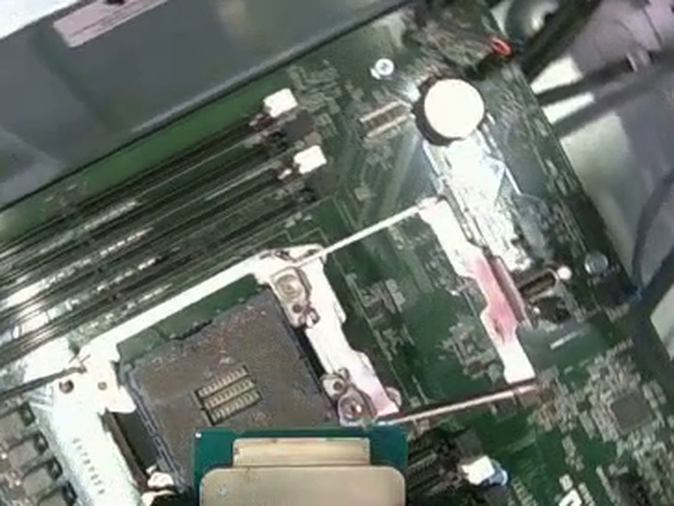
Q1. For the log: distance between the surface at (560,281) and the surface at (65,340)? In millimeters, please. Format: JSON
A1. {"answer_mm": 173}

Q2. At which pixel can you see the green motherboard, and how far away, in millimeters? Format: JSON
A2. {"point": [556, 401], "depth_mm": 266}

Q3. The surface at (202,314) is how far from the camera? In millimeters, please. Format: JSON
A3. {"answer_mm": 246}

